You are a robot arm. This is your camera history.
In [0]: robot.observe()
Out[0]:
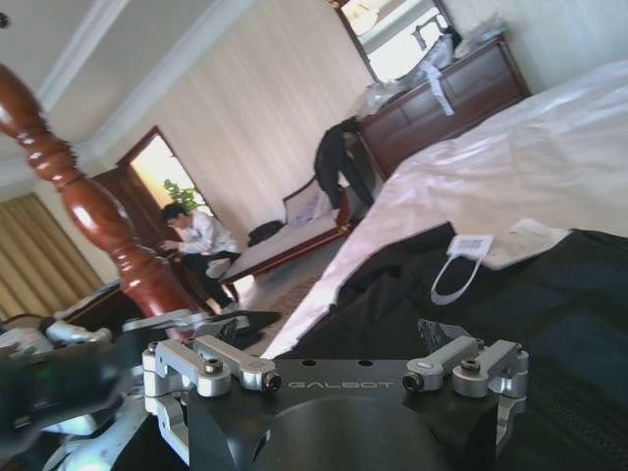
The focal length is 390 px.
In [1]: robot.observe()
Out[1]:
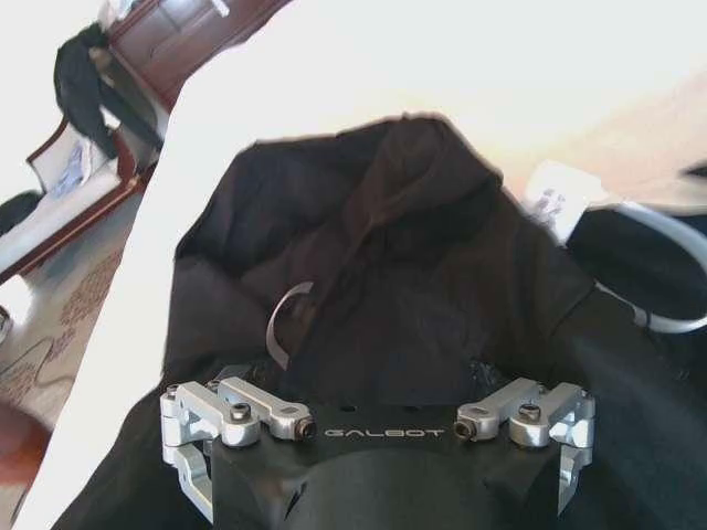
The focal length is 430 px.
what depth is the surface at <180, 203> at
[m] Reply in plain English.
0.64 m, roughly.
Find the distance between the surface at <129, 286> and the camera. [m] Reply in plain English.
Estimated at 0.56 m.
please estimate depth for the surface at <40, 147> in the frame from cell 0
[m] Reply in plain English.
0.64 m, roughly.
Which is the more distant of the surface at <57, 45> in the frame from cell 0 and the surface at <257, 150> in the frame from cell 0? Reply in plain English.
The surface at <257, 150> in the frame from cell 0 sits farther back.
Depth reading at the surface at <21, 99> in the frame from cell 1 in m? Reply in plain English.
2.96 m or so.
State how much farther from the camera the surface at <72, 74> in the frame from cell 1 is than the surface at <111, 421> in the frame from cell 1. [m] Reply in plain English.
The surface at <72, 74> in the frame from cell 1 sits 1.84 m further back.
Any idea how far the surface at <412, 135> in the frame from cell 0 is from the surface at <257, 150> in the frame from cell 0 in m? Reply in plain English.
Best guess: 1.74 m.
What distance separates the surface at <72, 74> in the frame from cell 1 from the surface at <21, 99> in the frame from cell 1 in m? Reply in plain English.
Roughly 1.11 m in a straight line.
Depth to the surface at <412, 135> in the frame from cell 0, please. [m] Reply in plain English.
2.89 m.
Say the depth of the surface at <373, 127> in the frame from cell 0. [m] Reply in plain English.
About 2.99 m from the camera.
